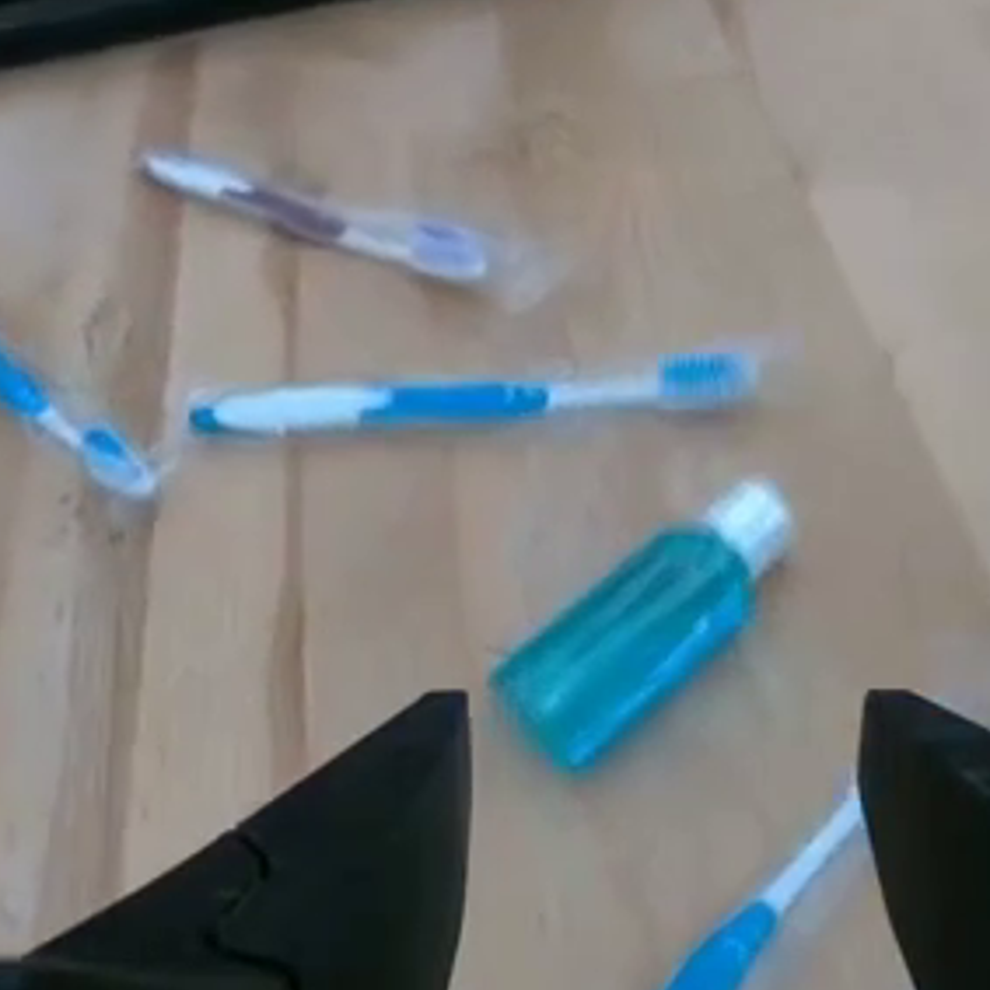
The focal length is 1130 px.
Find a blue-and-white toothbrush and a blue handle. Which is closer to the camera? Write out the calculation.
Blue-and-white toothbrush: at (697, 379), depth: about 34.0 cm
Blue handle: at (718, 960), depth: about 24.5 cm
Comparison: 24.5 < 34.0
Closer: blue handle
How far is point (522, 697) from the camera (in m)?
0.276
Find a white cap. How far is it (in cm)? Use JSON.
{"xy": [750, 519], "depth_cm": 29.7}
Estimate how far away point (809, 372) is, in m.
0.354
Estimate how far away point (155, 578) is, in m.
0.336
